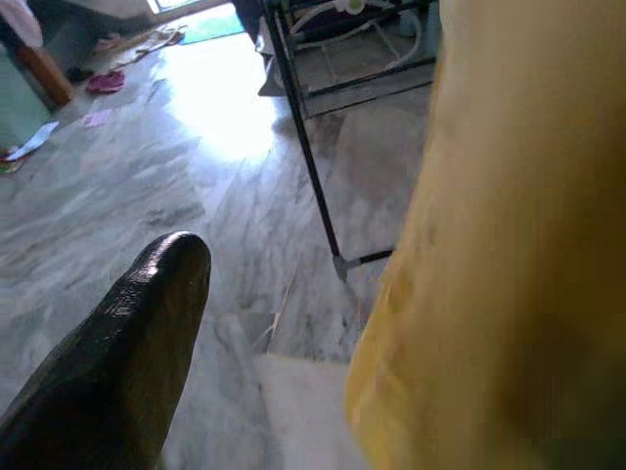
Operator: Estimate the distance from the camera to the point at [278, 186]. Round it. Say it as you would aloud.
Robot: Forty-seven inches
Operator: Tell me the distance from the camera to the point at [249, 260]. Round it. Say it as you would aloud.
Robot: Forty inches
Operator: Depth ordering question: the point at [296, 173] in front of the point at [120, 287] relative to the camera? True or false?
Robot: False
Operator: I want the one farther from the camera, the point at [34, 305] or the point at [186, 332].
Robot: The point at [34, 305]
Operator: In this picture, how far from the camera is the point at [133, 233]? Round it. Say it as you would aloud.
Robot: Forty-seven inches
